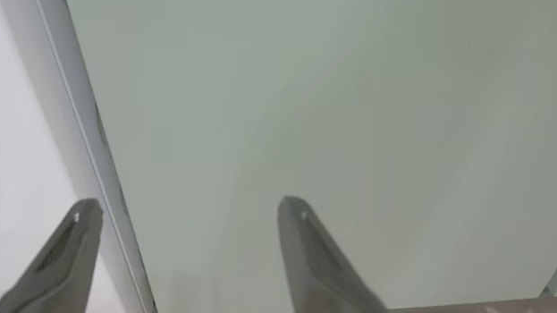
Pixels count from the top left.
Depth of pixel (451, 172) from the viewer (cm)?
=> 40.7
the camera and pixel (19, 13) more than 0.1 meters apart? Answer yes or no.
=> yes
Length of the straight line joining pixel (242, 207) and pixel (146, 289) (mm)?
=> 171
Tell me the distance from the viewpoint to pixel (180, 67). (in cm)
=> 30.3
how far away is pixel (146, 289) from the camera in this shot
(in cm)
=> 46.8
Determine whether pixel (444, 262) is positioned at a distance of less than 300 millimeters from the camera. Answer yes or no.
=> no
